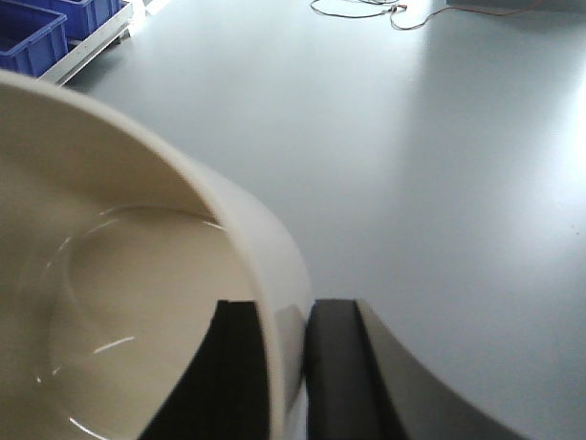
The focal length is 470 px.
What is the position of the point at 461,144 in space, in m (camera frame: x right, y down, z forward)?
(0.613, -0.274, 1.727)

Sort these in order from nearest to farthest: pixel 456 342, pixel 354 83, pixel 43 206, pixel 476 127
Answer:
pixel 43 206 → pixel 456 342 → pixel 476 127 → pixel 354 83

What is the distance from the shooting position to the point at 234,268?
15.9cm

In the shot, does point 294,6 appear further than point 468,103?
Yes

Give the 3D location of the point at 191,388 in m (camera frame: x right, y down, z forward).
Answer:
(-0.017, 0.029, 0.082)

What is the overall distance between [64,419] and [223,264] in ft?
0.229

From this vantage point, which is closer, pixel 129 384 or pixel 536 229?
pixel 129 384

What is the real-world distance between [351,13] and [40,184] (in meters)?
2.703

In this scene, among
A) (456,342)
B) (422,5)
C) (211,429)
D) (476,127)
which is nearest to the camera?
(211,429)

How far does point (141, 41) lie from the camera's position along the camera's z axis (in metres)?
2.417

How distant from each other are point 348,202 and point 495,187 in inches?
19.26

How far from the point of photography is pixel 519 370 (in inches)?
44.67

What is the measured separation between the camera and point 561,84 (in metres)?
1.985

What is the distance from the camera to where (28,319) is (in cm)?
15.6

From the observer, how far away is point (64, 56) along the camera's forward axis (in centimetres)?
185.7

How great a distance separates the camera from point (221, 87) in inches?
81.85

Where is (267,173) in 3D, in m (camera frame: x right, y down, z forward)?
(-0.090, -0.163, 1.655)

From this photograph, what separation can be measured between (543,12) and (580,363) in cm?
205.7

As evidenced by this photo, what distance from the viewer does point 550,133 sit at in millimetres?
1758

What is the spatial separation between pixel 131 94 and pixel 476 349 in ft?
5.548

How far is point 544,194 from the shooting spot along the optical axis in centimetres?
153.6

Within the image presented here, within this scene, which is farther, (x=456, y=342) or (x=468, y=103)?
(x=468, y=103)

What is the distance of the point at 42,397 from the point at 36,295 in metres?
0.033
